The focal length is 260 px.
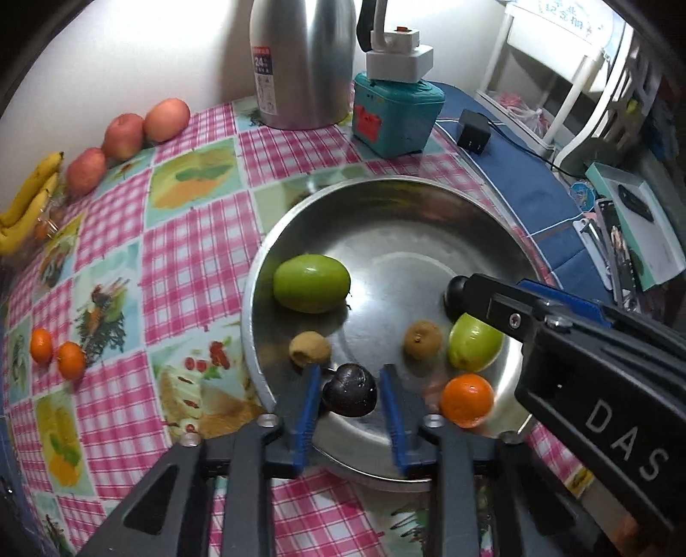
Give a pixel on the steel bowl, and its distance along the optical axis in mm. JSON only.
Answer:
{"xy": [257, 274], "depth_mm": 164}

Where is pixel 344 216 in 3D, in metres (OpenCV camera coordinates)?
(-0.002, -0.070, 0.208)

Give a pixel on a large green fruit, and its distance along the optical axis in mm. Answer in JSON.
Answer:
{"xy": [312, 283], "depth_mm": 163}

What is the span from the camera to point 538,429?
6.34 inches

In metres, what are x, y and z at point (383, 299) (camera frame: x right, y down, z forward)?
(0.028, -0.002, 0.199)

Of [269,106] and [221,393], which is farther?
[269,106]

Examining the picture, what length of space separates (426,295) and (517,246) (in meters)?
0.096

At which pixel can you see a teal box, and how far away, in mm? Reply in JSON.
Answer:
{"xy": [397, 112], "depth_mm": 201}

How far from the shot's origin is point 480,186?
0.261 meters

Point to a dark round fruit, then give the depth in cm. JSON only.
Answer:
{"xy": [350, 390], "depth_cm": 11.7}

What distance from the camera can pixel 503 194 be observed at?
26.0 cm

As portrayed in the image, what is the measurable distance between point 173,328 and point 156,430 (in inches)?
3.34

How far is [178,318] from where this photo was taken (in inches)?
7.09

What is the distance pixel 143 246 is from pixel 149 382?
0.136m

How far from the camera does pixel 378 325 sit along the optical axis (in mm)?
191

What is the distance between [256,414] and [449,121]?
45.0 cm

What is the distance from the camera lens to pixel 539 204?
0.265m

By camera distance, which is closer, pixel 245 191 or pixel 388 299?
pixel 388 299

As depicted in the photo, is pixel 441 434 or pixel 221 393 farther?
pixel 221 393

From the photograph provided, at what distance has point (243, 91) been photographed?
12.01 inches

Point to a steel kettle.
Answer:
[300,64]

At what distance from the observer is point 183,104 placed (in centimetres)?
24.4
